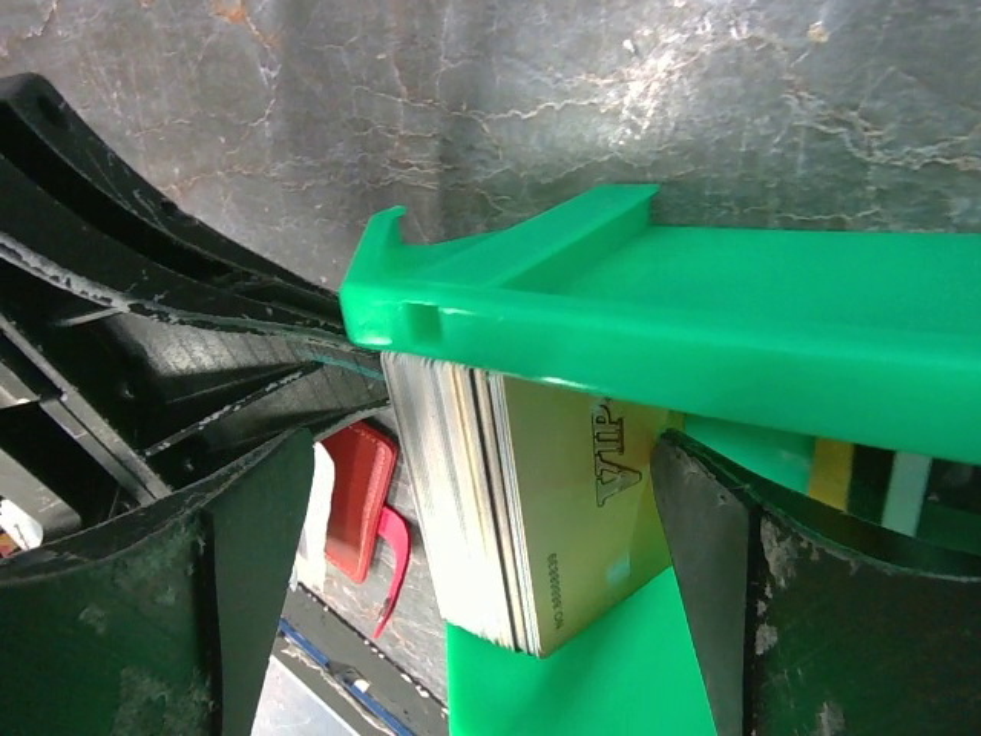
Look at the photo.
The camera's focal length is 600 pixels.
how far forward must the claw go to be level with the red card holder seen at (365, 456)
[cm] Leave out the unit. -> 4.6
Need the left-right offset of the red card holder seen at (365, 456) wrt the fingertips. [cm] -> 4.6 to the left
